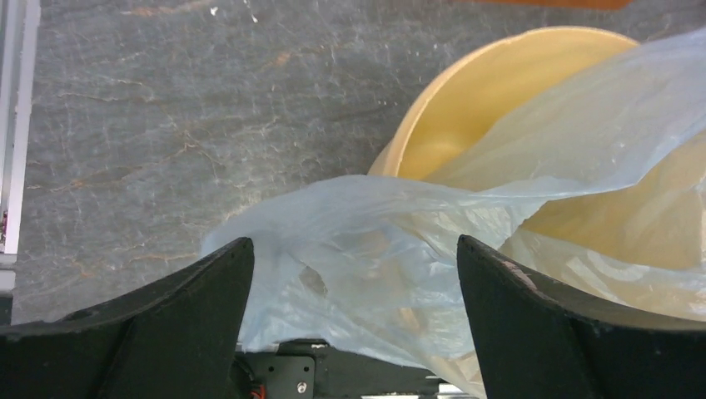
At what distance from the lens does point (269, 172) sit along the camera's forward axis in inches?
16.67

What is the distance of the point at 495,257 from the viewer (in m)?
0.114

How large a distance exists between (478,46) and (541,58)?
25.9 centimetres

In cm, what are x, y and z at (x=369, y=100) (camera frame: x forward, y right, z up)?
(44.2, 1.3, 12.3)

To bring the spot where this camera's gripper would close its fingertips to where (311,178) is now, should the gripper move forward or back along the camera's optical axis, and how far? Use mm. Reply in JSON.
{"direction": "forward", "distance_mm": 280}

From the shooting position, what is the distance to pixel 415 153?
0.440 meters

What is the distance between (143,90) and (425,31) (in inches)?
13.62

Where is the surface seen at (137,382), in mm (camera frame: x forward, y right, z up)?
(70, -44, -36)

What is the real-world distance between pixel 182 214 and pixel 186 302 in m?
0.356

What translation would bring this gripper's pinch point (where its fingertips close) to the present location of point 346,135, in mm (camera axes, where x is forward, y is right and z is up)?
(288, -13, 98)

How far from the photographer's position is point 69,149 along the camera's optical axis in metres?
0.394

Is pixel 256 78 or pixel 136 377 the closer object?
pixel 136 377

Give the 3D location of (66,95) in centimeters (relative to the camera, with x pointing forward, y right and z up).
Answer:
(39.5, -32.5, 11.7)

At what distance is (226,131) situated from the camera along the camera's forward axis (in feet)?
1.371

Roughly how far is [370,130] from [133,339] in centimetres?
39.4

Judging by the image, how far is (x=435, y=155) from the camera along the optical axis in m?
0.443

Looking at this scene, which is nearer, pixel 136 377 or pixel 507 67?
pixel 136 377

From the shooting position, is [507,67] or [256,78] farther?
[256,78]

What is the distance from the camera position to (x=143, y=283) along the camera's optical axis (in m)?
0.401

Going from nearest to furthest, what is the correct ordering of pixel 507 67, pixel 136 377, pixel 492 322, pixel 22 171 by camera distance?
pixel 136 377
pixel 492 322
pixel 507 67
pixel 22 171

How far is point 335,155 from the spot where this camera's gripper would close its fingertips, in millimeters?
296

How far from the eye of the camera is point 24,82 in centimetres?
39.2

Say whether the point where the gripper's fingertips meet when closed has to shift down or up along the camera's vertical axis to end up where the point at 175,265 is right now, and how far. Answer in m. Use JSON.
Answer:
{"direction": "down", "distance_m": 0.055}

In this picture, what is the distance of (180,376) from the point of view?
0.087 metres

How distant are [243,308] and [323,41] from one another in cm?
38.3

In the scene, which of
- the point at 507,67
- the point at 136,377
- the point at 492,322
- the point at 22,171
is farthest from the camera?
the point at 22,171

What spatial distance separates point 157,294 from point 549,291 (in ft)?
0.316
